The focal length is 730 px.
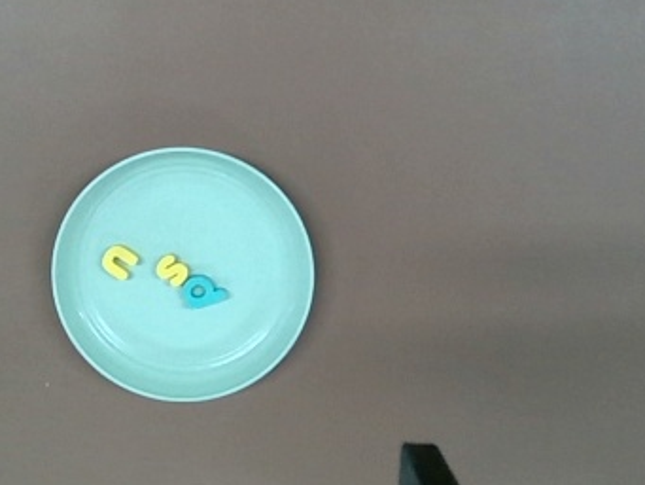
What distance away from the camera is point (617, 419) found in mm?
638

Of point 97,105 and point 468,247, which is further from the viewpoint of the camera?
point 468,247

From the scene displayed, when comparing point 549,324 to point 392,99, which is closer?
point 392,99

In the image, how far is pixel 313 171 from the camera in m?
0.567

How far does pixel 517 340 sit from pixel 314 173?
21.3cm

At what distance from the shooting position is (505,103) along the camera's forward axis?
1.875ft

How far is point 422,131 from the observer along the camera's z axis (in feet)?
1.868

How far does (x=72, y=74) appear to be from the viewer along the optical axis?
0.532 m

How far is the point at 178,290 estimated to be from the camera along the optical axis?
0.571 m

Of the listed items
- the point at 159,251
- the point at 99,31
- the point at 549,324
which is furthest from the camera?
the point at 549,324

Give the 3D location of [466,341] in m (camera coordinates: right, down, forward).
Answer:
(0.114, 0.079, 0.610)

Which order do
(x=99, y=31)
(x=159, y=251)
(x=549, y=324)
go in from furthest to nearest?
(x=549, y=324) → (x=159, y=251) → (x=99, y=31)

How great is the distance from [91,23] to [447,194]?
30.2 centimetres

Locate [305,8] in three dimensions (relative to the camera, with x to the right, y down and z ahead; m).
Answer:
(-0.013, -0.175, 0.540)

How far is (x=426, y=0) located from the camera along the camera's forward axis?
1.798ft

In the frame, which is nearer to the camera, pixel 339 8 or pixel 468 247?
pixel 339 8

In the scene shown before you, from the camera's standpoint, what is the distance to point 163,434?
60.2cm

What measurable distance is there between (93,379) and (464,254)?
31.4 cm

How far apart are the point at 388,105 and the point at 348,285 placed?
0.144 meters

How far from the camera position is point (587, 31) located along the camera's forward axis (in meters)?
0.566

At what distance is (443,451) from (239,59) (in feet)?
1.178

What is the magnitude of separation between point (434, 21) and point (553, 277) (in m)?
0.223

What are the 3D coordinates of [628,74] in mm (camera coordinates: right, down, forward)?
(232, -129, 577)
